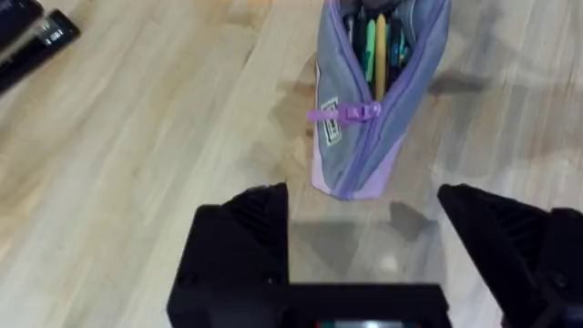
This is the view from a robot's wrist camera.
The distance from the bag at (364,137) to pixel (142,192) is 9.0 inches.
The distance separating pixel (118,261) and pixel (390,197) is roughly 10.7 inches.
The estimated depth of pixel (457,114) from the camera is 13.7 inches.
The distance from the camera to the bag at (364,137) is 10.1 inches.
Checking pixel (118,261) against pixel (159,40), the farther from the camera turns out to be pixel (159,40).
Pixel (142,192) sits 13.4 inches from the camera.
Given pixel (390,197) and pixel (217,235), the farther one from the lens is pixel (390,197).
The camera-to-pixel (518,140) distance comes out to 13.3 inches.
